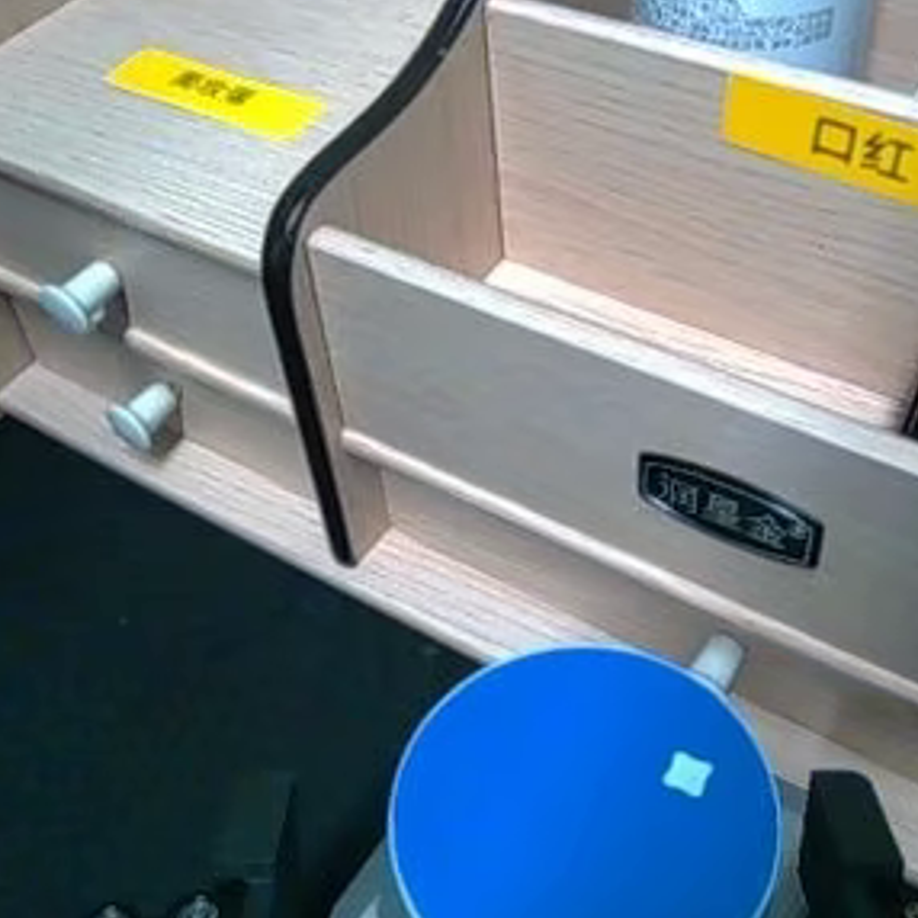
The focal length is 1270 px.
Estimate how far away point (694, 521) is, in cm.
19.6
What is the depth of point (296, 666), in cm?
25.5
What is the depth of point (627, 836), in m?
0.17
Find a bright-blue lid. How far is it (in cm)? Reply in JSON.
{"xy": [582, 820], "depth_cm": 17.1}
